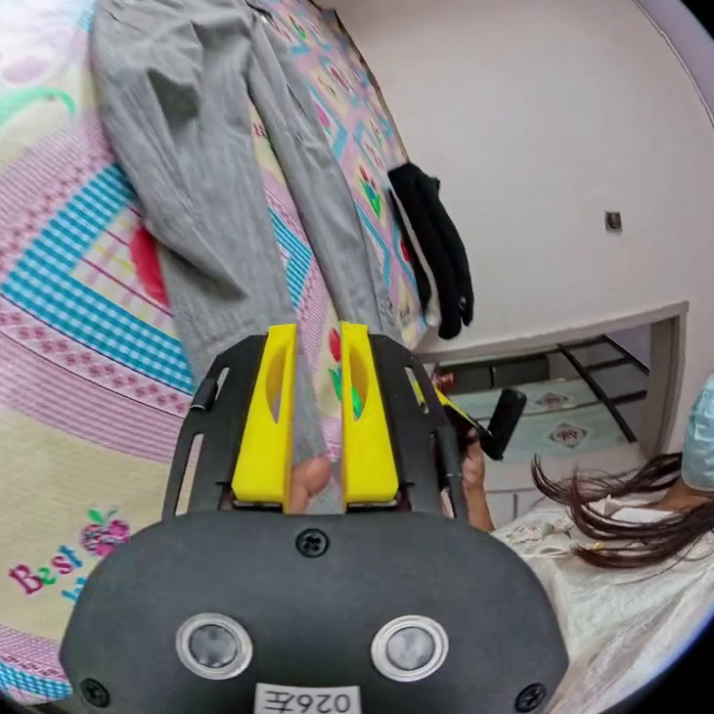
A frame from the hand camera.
(1) What's the z-distance of the gray jeans @ (191, 146) from the camera, in inches? Reply in plain English.
Solution: Roughly 6.8 in from the viewpoint.
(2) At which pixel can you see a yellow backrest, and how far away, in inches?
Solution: I don't see the yellow backrest anywhere in the frame.
